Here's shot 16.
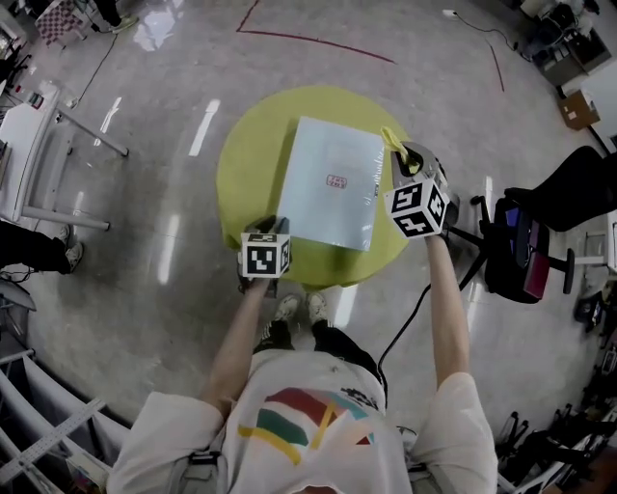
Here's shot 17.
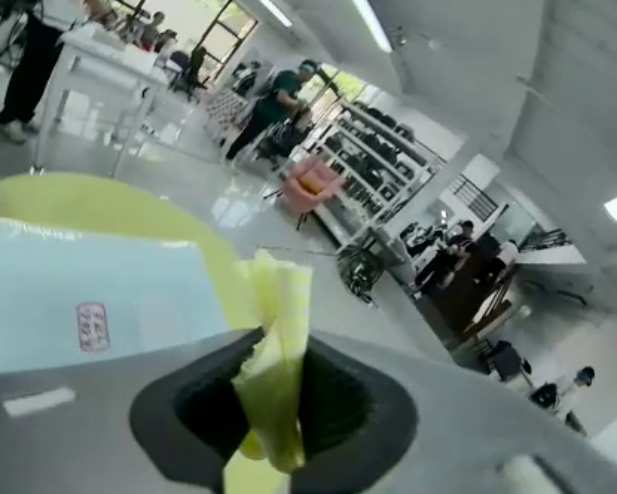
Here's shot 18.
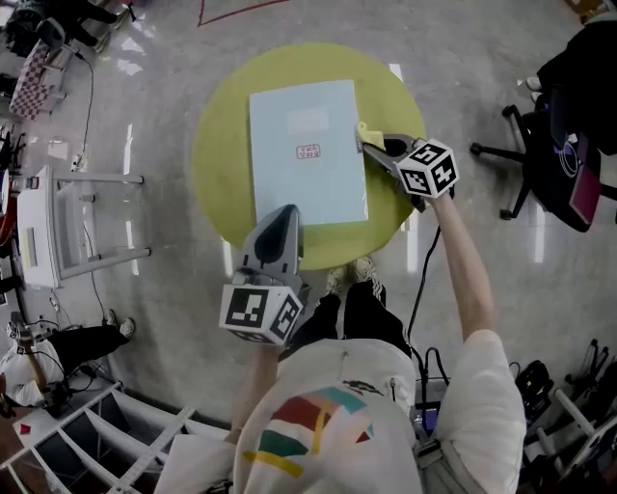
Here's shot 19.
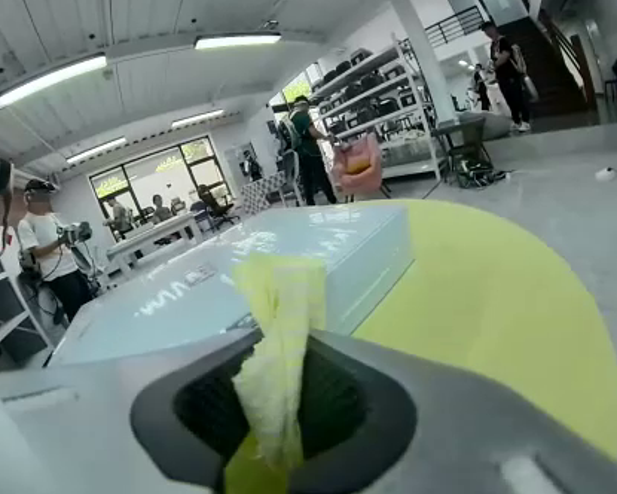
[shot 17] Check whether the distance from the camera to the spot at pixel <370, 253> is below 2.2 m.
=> no
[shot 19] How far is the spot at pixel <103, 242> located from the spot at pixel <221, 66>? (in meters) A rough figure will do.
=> around 4.5 m
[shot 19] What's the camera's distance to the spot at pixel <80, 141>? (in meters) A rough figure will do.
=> around 2.5 m
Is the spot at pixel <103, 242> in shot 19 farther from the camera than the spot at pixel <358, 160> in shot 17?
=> yes
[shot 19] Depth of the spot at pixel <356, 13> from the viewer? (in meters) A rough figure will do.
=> around 2.4 m
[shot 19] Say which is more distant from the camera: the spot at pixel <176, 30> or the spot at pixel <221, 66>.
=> the spot at pixel <221, 66>
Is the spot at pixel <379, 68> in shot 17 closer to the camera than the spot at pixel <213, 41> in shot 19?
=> no
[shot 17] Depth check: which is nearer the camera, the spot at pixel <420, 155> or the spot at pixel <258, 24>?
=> the spot at pixel <420, 155>
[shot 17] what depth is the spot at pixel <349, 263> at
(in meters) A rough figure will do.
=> around 2.9 m
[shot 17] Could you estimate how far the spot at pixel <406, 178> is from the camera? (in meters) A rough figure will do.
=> around 2.9 m
